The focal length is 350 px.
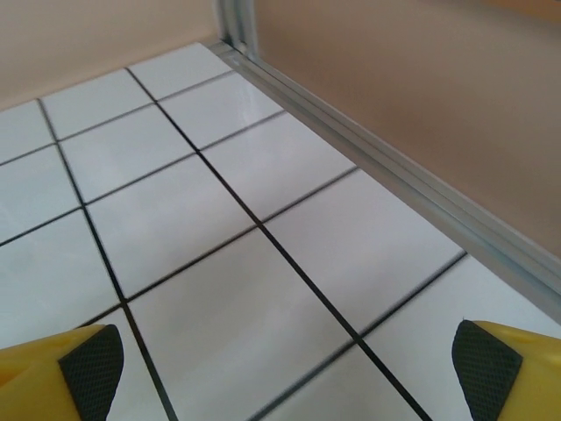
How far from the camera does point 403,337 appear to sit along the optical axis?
18.8 cm

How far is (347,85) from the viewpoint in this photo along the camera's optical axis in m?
0.335

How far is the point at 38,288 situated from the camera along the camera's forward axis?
224 mm

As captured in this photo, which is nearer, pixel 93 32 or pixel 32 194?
pixel 32 194

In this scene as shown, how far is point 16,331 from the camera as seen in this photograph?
8.10 inches

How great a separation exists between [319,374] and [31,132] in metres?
0.352

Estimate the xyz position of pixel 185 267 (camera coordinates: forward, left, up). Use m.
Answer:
(0.227, 0.062, -0.035)

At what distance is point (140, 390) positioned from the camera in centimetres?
18.0

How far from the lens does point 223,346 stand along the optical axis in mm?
192

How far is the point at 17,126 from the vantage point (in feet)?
1.140

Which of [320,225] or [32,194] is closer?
[320,225]

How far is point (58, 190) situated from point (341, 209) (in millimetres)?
230

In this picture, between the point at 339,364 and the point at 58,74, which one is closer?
the point at 339,364

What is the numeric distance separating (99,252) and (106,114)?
17.7 cm

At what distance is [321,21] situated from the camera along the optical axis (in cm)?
33.0

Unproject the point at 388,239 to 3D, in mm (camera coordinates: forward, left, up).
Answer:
(230, -72, -17)

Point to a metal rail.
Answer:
[394,180]

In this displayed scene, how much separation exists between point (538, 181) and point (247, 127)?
228mm
